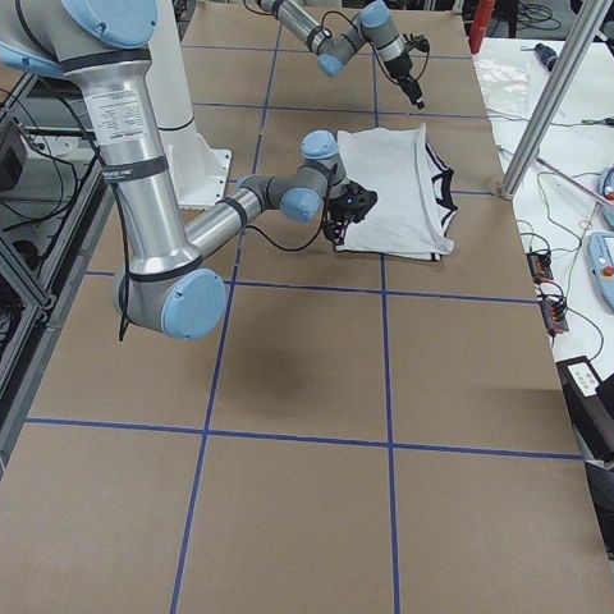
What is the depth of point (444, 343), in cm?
115.1
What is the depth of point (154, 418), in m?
1.037
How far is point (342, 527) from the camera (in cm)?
91.3
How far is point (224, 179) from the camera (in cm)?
145.9
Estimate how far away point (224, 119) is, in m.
1.659
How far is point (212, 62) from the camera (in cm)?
188.5
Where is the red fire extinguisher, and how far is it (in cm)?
(481, 18), 202.3 cm
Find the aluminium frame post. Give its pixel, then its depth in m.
(567, 77), 1.117 m
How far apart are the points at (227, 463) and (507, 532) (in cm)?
56.6
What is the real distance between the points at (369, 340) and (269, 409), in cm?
29.6
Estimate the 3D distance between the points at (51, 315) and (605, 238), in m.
2.221
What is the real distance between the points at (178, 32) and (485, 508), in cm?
125.3
